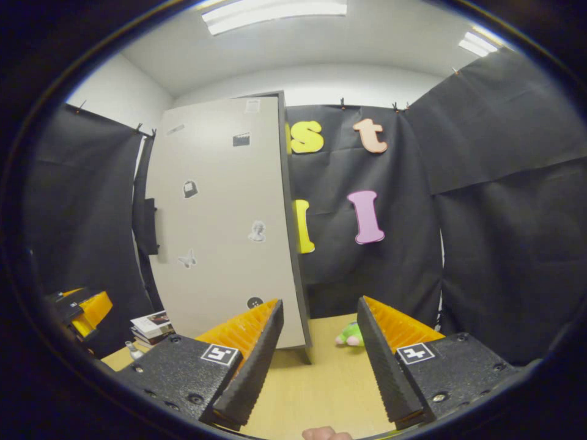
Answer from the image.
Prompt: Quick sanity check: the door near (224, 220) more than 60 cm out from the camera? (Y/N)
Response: N

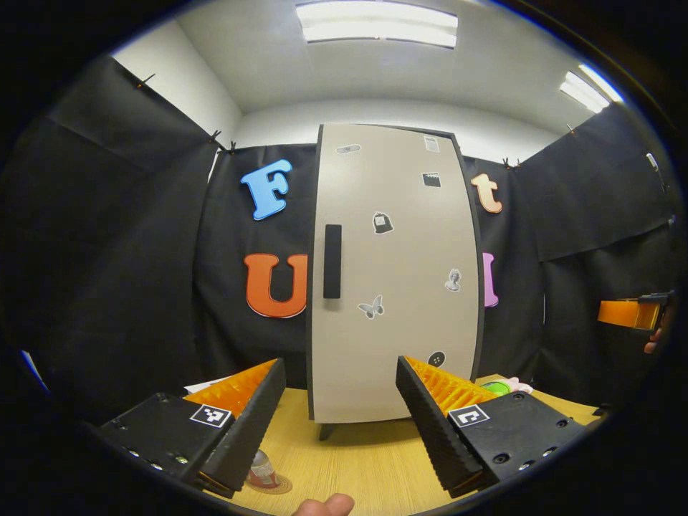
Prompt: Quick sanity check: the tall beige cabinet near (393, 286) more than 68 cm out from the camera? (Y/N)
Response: N

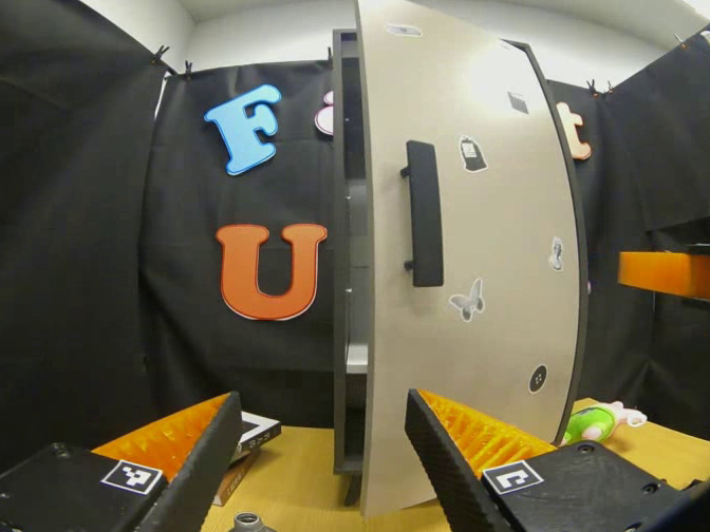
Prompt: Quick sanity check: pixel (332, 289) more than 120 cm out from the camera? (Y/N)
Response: N

